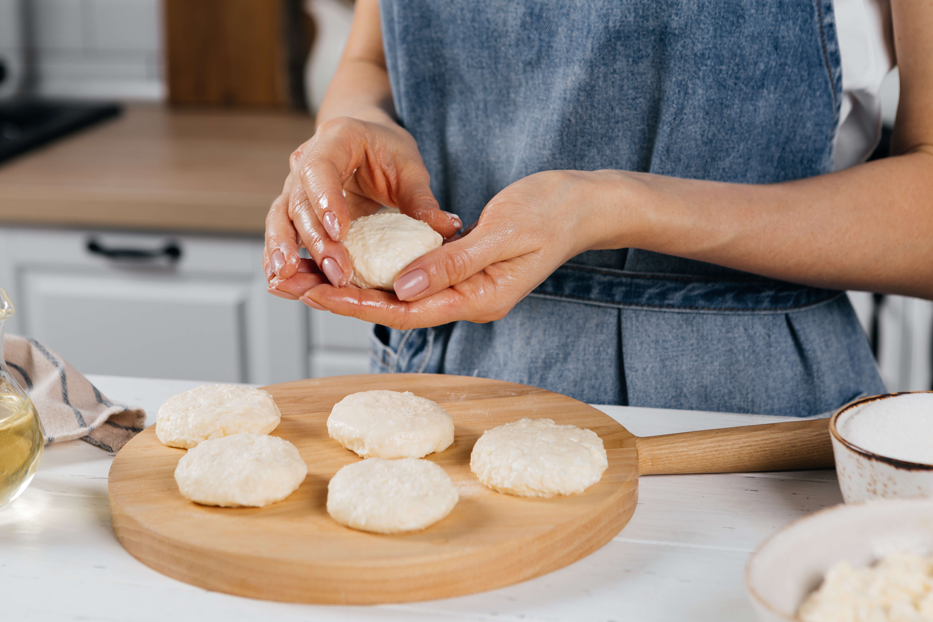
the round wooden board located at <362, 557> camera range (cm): 66.8
